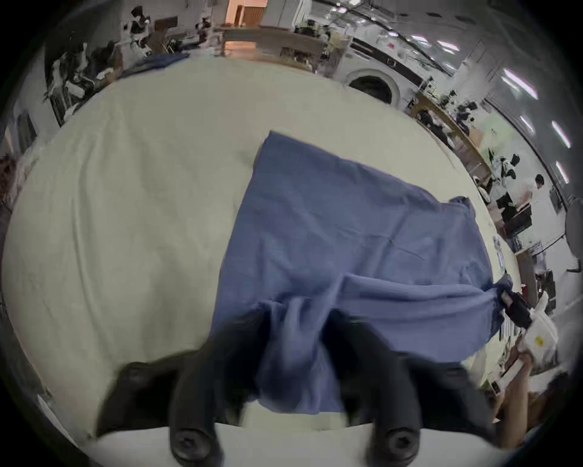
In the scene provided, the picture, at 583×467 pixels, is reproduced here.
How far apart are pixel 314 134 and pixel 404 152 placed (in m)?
0.28

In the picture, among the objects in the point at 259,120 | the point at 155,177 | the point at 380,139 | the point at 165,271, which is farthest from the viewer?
the point at 380,139

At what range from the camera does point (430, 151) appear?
1.539 ft

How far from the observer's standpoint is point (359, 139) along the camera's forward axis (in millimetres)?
305

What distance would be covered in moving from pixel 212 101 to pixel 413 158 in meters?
0.50

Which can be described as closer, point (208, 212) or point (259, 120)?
point (208, 212)

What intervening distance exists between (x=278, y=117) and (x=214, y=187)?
0.629ft

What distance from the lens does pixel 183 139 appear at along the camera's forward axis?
187 millimetres

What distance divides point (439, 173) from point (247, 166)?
0.57m

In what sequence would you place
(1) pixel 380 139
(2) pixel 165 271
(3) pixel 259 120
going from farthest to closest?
(1) pixel 380 139, (3) pixel 259 120, (2) pixel 165 271

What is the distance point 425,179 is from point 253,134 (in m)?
0.40

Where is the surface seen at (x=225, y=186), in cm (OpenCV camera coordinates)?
(-7.2, -5.1, 17.3)

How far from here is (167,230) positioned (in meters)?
0.14

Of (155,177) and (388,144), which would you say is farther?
(388,144)

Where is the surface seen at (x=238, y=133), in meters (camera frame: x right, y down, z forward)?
(-0.078, -0.146, 0.216)

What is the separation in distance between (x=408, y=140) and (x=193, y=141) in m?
0.59

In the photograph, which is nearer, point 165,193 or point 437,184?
point 165,193

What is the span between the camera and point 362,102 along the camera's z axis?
474 millimetres

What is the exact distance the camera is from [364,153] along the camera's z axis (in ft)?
0.92

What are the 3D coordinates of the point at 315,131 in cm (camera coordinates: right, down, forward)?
(4.2, -18.0, 26.8)

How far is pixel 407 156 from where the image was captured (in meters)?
0.35

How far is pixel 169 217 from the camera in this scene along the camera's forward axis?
14.2cm

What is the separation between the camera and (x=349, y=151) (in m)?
0.27
